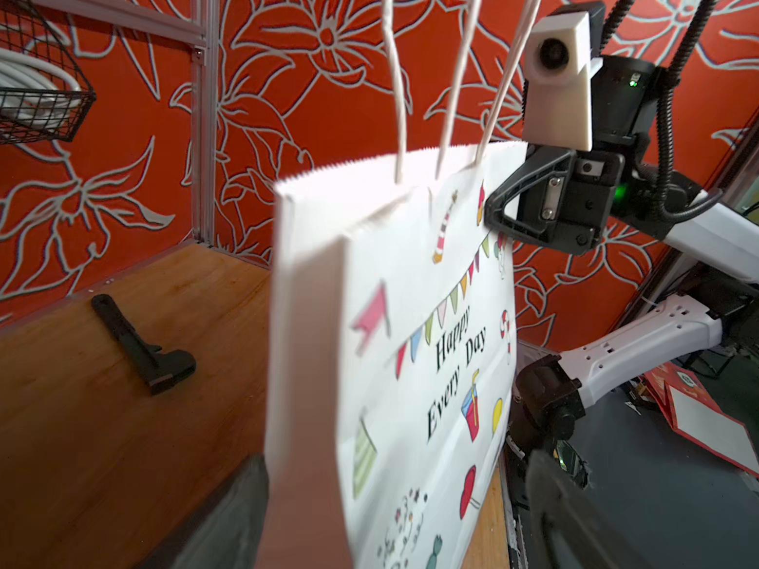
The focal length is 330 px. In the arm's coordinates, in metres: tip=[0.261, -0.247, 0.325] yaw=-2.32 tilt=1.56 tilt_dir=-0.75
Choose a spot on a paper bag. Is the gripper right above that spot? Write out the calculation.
Paper bag: at (362, 431)
Spot straight below the gripper: (373, 530)
Gap right in the image ~ -0.010 m
Gap up in the image ~ 0.008 m
Image right, in the arm's axes = (cos(yaw), sin(yaw)) = (cos(-2.32), sin(-2.32)) = (-0.681, -0.732)
Image up, in the arm's axes = (-sin(yaw), cos(yaw)) = (0.732, -0.681)
Move = gap right * image right + gap up * image up = -0.010 * (-0.681, -0.732) + 0.008 * (0.732, -0.681) = (0.013, 0.002) m
New position = tip + move = (0.261, -0.247) + (0.013, 0.002) = (0.274, -0.245) m
Distance to move = sqrt(0.013**2 + 0.002**2) = 0.013 m
Lined up (within 0.02 m)? 0.013 < 0.02, so yes
